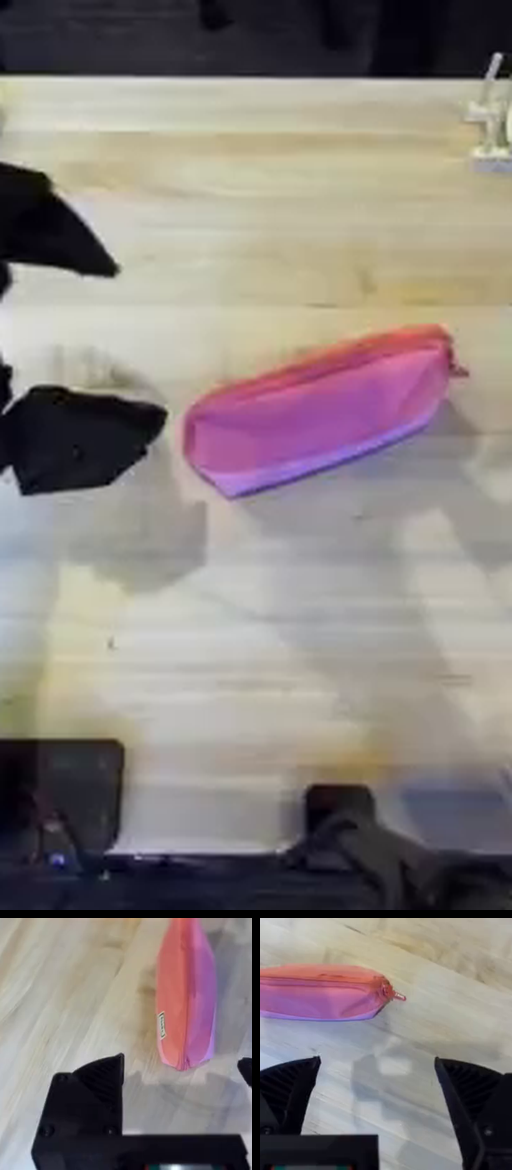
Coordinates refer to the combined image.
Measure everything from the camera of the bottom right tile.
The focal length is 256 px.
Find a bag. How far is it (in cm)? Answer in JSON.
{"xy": [309, 991], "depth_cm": 34.4}
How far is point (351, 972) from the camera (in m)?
0.362
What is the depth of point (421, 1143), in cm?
41.9
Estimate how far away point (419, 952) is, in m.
0.420
